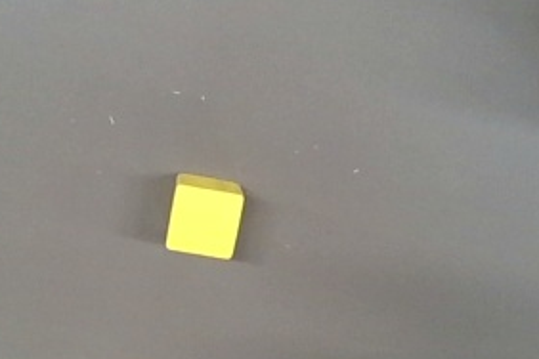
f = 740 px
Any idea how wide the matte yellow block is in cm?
5.2 centimeters.
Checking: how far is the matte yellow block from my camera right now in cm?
54.5 centimeters.
